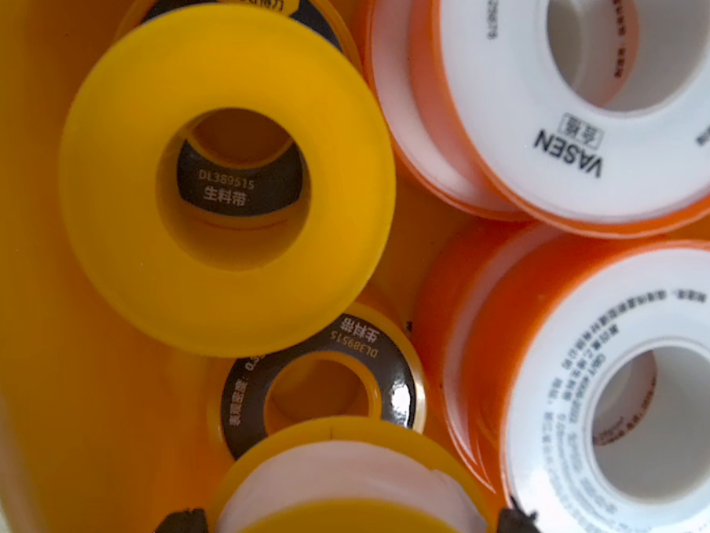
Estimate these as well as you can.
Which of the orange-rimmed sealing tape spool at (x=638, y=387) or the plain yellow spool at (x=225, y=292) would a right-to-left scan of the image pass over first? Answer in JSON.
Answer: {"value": "the orange-rimmed sealing tape spool"}
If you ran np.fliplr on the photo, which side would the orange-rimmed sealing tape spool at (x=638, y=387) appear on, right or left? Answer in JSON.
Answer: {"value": "left"}
